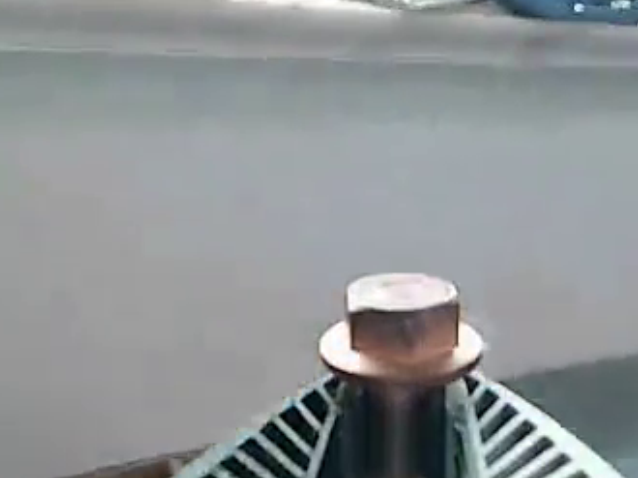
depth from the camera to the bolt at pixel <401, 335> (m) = 0.106
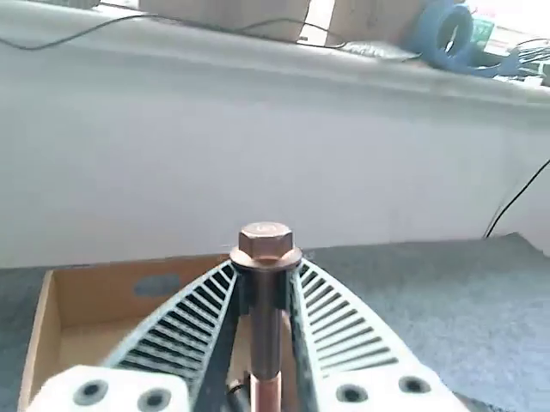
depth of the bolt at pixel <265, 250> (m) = 0.108
